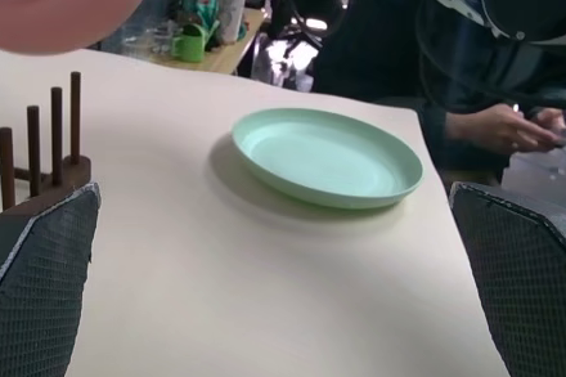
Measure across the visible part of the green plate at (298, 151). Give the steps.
Physical size ≈ 18.3 cm
Opposite edges: (233, 135), (420, 182)
Apparent size = sqrt((420 - 233)^2 + (182 - 135)^2) = 193 px
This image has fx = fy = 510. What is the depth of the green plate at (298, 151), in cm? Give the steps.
Distance from the camera = focal length * physical size / apparent size = 510 * 18.3 / 193 = 48.4 cm
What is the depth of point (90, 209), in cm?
9.9
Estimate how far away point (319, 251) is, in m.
0.38
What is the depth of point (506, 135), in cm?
89.0
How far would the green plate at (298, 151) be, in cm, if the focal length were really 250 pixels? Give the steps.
Distance from the camera = focal length * physical size / apparent size = 250 * 18.3 / 193 = 23.7 cm
